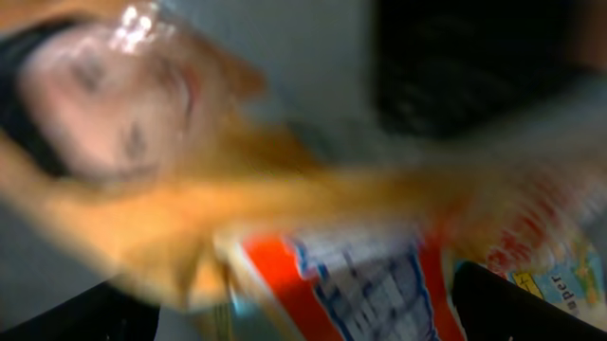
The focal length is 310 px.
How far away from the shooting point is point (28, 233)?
100mm

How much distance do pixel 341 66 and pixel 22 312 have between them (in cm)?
14.3

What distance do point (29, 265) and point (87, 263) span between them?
0.060 ft

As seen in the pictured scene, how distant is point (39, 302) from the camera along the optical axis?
0.107 metres

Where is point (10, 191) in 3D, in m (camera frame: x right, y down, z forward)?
(-0.092, 0.007, 0.095)

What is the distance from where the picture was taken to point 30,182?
3.76 inches

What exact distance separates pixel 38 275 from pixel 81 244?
0.062ft

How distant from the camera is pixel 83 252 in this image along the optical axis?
103mm

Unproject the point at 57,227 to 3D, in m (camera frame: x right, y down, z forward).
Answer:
(-0.082, 0.019, 0.100)

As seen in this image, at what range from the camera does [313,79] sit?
0.111 m

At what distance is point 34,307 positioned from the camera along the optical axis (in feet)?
0.352

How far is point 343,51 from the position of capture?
109 millimetres

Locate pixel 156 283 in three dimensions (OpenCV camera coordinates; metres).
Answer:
(-0.045, 0.034, 0.093)

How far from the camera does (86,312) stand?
6.4 cm

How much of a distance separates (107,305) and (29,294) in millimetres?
63

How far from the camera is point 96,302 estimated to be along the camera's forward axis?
0.223 ft
